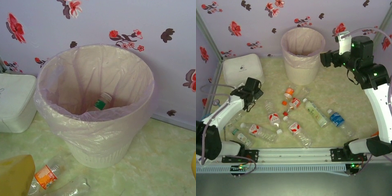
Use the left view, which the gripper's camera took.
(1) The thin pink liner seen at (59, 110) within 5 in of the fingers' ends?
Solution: Nope
